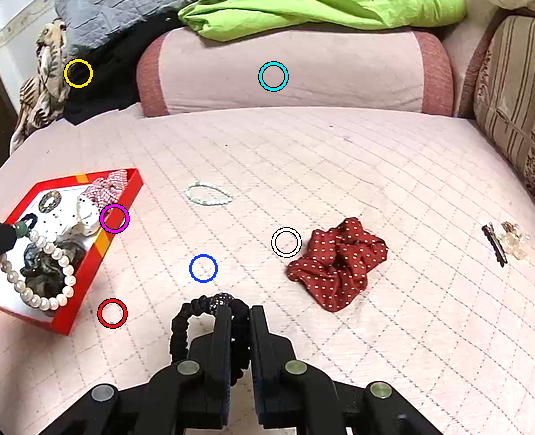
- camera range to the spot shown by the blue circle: 283 millimeters.
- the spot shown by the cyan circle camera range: 560 millimeters.
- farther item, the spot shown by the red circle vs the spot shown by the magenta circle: The spot shown by the magenta circle.
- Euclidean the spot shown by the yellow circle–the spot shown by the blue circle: 819 millimeters.
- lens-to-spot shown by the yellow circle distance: 639 millimeters.
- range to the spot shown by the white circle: 301 millimeters.
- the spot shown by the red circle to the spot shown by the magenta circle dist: 134 millimeters.
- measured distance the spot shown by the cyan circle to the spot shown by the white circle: 427 millimeters.
